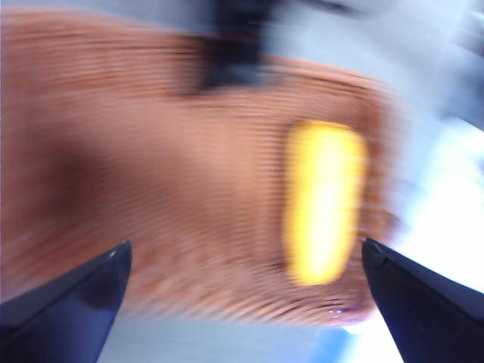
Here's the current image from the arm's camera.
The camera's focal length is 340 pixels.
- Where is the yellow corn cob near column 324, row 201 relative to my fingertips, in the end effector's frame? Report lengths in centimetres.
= 6.9 right, 5.1 down and 16.5 forward
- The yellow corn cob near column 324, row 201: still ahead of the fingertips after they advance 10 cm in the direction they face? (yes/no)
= yes
